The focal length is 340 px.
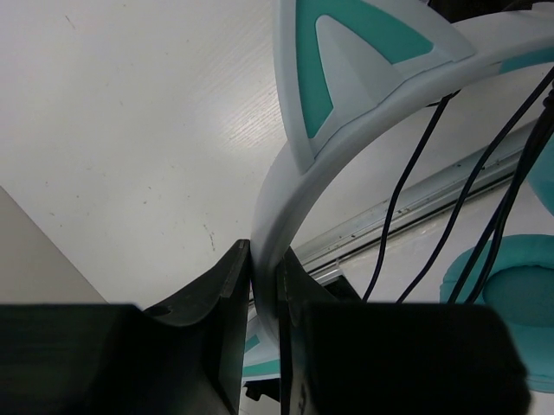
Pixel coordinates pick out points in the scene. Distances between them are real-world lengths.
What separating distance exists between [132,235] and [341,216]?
30.6 centimetres

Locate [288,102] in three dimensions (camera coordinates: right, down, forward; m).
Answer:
(0.003, -0.028, 0.088)

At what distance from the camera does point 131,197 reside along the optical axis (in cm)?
46.8

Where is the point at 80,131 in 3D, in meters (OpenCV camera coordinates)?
(-0.260, -0.105, 0.448)

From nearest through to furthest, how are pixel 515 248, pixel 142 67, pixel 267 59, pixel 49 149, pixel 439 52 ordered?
pixel 439 52, pixel 515 248, pixel 267 59, pixel 142 67, pixel 49 149

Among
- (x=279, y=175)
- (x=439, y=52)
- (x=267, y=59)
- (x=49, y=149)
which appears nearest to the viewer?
(x=439, y=52)

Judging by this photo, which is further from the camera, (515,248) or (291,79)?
(515,248)

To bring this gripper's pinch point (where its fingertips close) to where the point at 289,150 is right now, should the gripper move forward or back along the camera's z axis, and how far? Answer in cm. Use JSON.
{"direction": "back", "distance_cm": 4.4}

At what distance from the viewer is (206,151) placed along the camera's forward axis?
16.02 inches

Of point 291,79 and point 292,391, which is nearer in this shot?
point 292,391

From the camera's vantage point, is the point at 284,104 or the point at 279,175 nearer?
the point at 284,104

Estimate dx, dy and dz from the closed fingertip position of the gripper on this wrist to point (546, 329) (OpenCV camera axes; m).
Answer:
(0.132, 0.039, 0.008)

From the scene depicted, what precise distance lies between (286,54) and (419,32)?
32 millimetres

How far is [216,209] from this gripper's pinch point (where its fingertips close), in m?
0.30

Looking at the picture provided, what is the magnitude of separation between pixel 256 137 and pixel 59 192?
32.9 cm

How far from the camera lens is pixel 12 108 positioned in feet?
1.52

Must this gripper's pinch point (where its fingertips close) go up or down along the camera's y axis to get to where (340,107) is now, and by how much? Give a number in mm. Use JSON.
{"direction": "up", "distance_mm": 44}

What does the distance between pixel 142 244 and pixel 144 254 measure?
0.02 m

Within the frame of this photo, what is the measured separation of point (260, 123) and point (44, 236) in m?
0.42

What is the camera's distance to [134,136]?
1.399 ft

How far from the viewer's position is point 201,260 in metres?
0.48

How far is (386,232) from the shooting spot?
38.6 centimetres

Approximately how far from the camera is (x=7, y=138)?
0.49 meters

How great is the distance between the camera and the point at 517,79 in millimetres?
293

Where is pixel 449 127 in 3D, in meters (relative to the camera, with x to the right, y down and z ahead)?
(0.165, -0.080, 0.322)

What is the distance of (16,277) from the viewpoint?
0.49 m

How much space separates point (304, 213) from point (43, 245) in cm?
58.2
